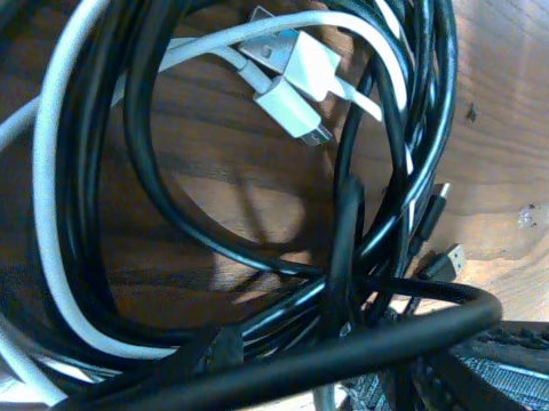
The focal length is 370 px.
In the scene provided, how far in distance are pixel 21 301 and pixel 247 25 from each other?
7.7cm

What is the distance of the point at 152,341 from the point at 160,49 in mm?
66

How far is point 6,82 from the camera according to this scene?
0.070 metres

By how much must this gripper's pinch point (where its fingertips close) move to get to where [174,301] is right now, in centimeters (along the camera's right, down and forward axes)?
(-3.3, -0.8, 0.7)

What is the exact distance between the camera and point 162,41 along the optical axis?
0.074 metres

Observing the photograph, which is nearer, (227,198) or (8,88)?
(8,88)

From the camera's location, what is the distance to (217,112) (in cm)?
9.5

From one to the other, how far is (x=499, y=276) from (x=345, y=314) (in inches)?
7.50

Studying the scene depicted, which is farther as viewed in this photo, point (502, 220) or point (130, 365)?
point (502, 220)

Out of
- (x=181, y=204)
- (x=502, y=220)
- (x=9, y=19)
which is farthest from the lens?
(x=502, y=220)

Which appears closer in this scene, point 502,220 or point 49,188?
point 49,188

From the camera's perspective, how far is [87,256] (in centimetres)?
8.1

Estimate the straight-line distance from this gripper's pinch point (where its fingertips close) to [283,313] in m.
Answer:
0.013

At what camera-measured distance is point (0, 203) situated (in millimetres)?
75

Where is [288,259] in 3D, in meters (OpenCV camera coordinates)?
(0.005, 0.018, 0.122)

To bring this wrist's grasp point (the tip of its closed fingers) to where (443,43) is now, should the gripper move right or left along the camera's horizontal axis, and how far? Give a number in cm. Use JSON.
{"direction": "right", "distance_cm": 4.5}

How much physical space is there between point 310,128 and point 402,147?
0.098 ft

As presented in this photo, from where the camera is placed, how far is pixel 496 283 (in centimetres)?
23.8

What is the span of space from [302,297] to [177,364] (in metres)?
0.046

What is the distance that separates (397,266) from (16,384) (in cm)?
10.3

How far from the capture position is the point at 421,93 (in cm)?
11.0

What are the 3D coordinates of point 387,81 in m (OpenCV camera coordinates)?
(0.033, -0.036, 0.106)

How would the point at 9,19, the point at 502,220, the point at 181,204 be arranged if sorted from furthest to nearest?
1. the point at 502,220
2. the point at 181,204
3. the point at 9,19

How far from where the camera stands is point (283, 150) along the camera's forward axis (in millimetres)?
110

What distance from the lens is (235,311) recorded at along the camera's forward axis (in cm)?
11.5

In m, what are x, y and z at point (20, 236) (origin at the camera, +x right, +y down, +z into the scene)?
(-0.051, 0.006, 0.078)

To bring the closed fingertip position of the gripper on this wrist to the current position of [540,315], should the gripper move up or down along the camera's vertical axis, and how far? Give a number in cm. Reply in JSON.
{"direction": "down", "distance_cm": 6.9}
